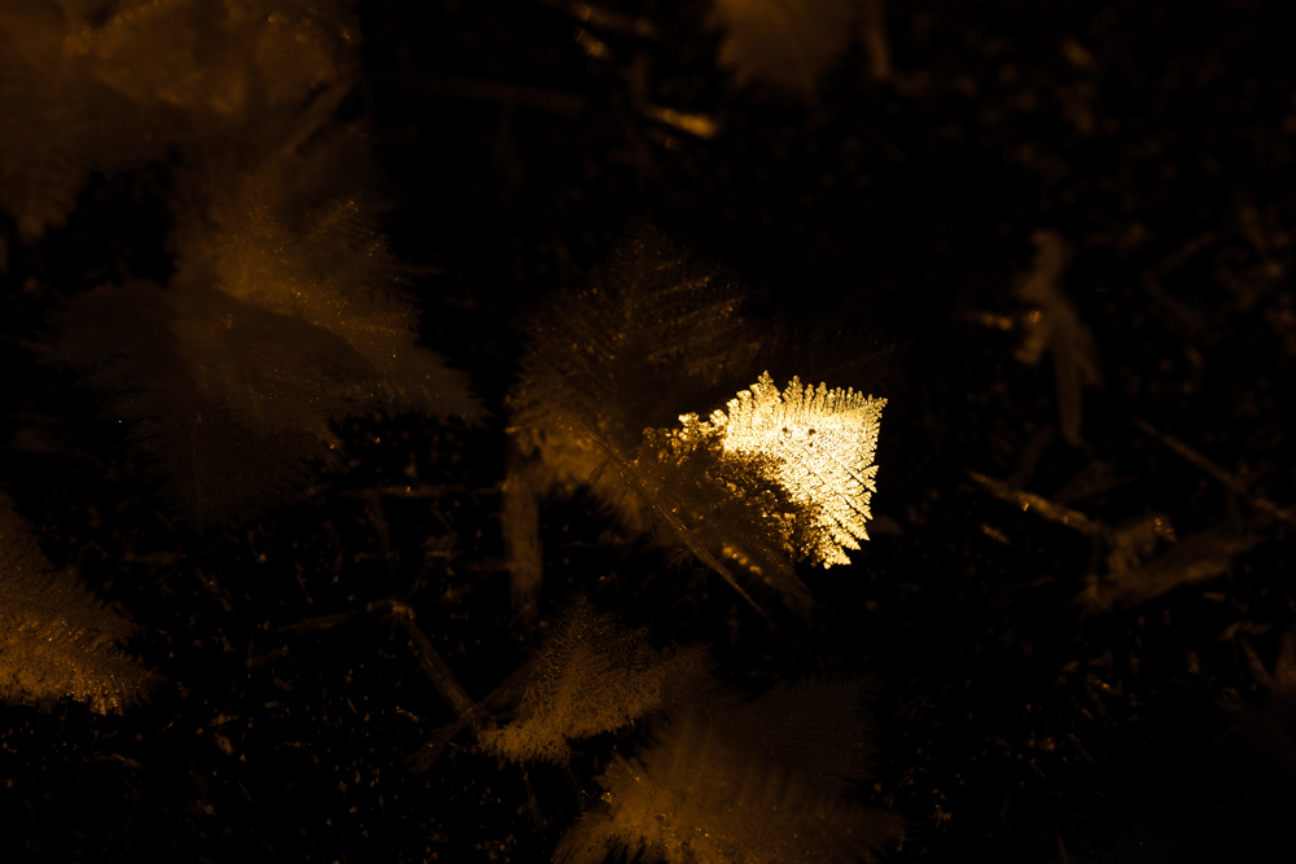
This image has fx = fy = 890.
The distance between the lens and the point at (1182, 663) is 5.4 centimetres.
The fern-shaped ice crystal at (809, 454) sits 4.3 centimetres from the camera.
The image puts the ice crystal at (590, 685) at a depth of 4.6 centimetres.
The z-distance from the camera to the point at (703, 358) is 4.6 centimetres.
